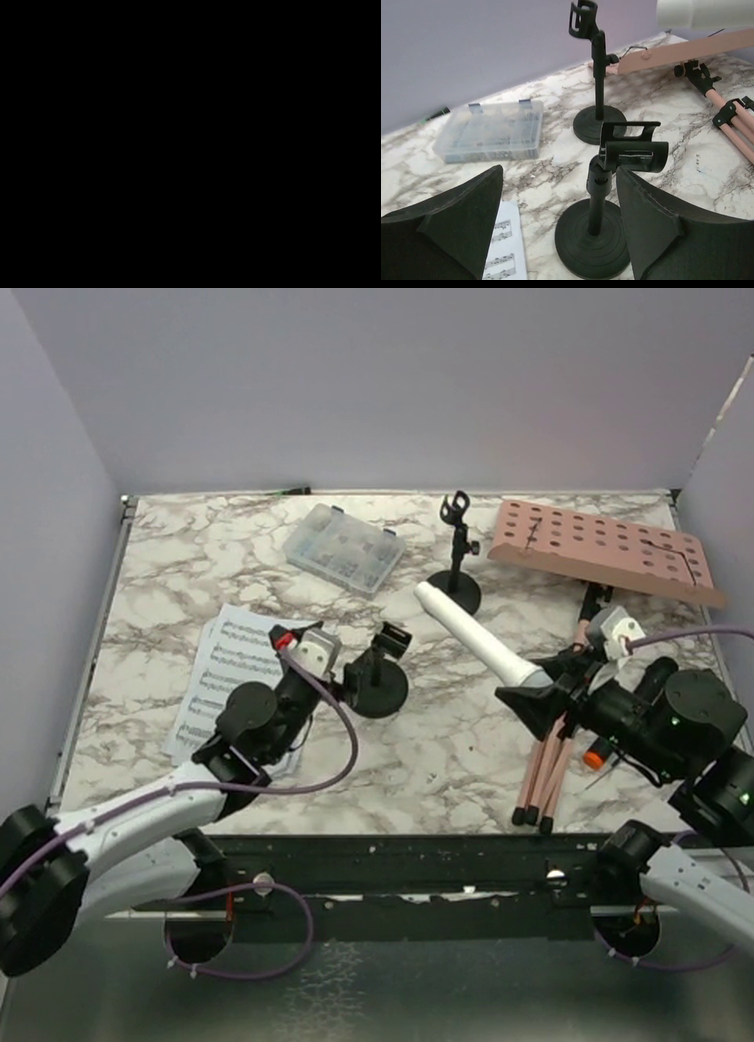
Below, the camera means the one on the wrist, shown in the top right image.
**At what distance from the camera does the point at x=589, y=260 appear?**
Roughly 28.7 cm

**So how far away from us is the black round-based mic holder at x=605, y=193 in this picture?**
Roughly 22.1 cm

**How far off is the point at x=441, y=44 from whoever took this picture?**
Roughly 50.1 cm

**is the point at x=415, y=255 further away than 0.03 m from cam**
Yes

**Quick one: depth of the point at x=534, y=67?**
Roughly 64.2 cm

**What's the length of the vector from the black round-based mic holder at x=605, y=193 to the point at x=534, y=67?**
Roughly 51.2 cm

